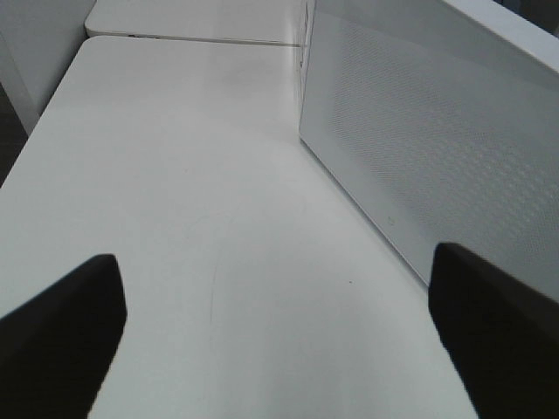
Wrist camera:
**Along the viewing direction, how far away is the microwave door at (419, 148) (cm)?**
The z-distance from the camera to the microwave door at (419, 148) is 36.5 centimeters.

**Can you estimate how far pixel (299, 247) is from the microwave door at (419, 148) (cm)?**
The distance of the microwave door at (419, 148) from pixel (299, 247) is about 16.3 centimeters.

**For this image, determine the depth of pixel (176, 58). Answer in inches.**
Measured from the camera, pixel (176, 58) is 26.5 inches away.

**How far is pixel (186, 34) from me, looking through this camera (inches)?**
In camera coordinates, pixel (186, 34) has a depth of 28.3 inches.

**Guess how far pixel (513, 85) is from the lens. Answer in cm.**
The z-distance from the camera to pixel (513, 85) is 27.0 centimeters.

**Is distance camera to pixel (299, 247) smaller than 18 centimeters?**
no

